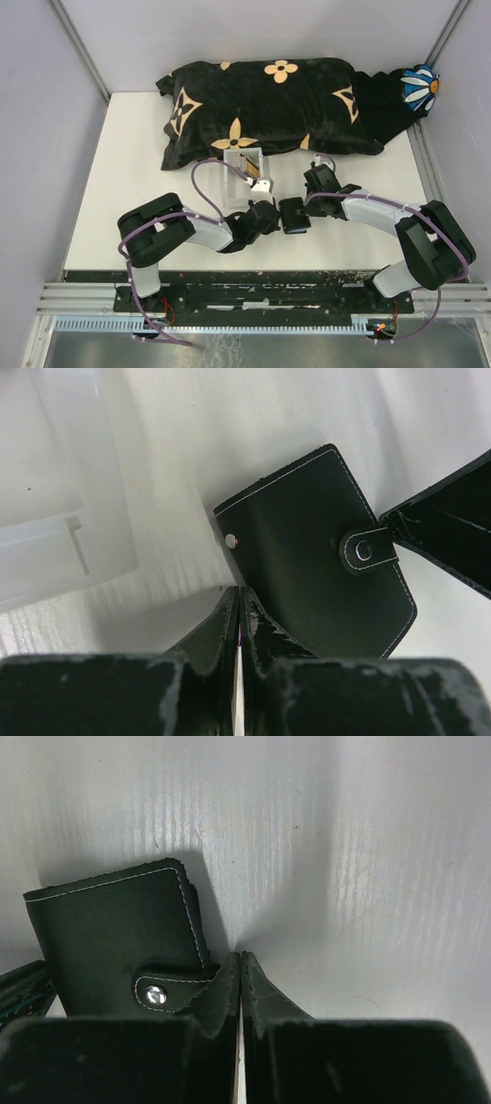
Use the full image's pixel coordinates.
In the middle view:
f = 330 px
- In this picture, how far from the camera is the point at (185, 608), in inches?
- About 5.7 inches.
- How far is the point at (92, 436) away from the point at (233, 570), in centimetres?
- About 8.3 centimetres.
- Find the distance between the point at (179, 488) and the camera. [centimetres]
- About 14.8 centimetres.
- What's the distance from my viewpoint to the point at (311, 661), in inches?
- About 1.3 inches.
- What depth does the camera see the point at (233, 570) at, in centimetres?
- About 15.4 centimetres.
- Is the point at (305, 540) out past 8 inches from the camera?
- No.
